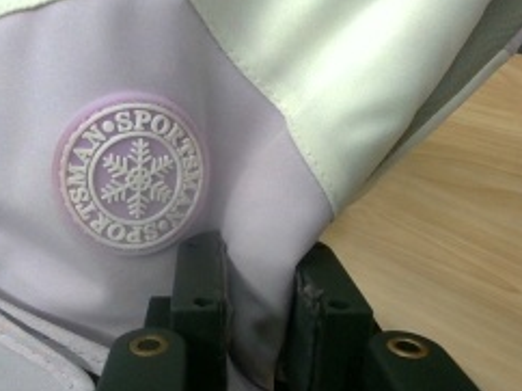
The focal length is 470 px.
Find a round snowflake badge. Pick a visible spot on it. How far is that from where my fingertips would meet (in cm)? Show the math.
Where the fingertips would meet: at (241, 279), depth ~ 11.2 cm
Round snowflake badge: at (130, 150), depth ~ 8.9 cm
Ahead = object depth - fingertip depth = 8.9 - 11.2 = -2.3 cm
Right of the fingertips ~ -2.3 cm
Down from the fingertips ~ -2.6 cm
Straight-line distance = sqrt(ahead**2 + right**2 + down**2) = sqrt((-2.3)**2 + (-2.3)**2 + (-2.6)**2) = 4.2 cm
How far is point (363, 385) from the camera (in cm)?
7.5
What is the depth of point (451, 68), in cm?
9.3
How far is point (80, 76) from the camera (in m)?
0.085
